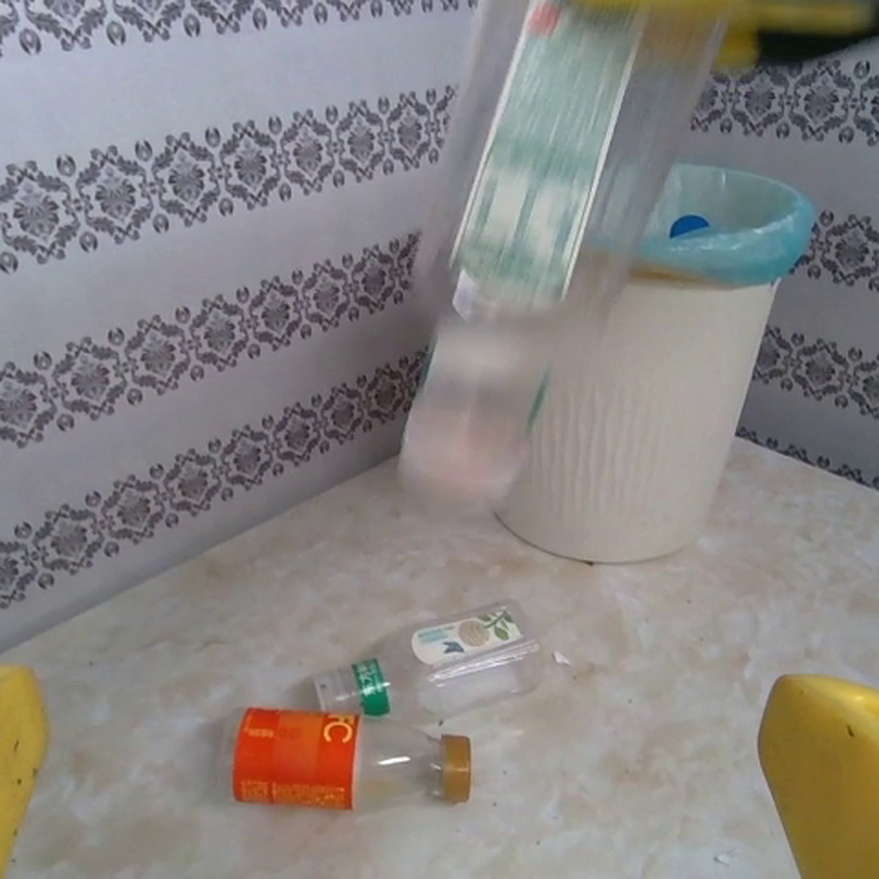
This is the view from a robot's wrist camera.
If the robot shifts sideways to the camera's right, does it go away from or toward the orange-labelled bottle seen at (303, 759)?

away from

The arm sets a ruler down so it separates the green-banded bottle seen at (445, 665) from the orange-labelled bottle seen at (303, 759). Which side of the ruler is the green-banded bottle seen at (445, 665) on in the image, right or left?

right

